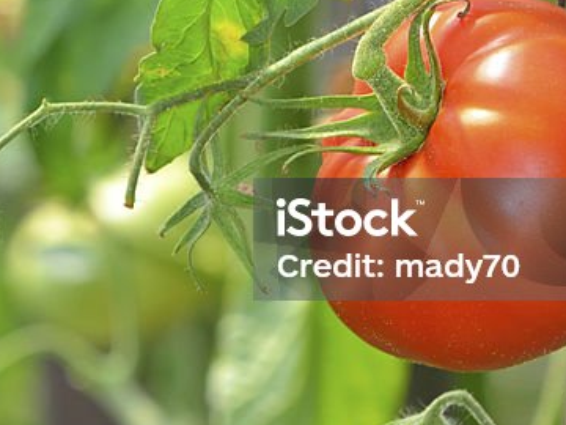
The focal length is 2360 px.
Distance of the ripe red tomato at (510, 134) from camera < 100 centimeters?
Options: No | Yes
Yes
how far apart the ripe red tomato at (510, 134) and the spot at (538, 323)
Options: 2 centimeters | 4 centimeters
4 centimeters
Not the pixel distance, the real one: how far is the spot at (459, 158) from the spot at (376, 399)?
Options: 11 centimeters | 7 centimeters | 20 centimeters | 4 centimeters
20 centimeters
Check if the spot at (459, 158) is closer to camera than the spot at (376, 399).
Options: Yes | No
Yes
Estimate the camera's range to the spot at (194, 104).
Options: 87 centimeters | 49 centimeters
49 centimeters
what depth is the spot at (538, 323) at
Options: 186 centimeters | 48 centimeters | 94 centimeters
48 centimeters
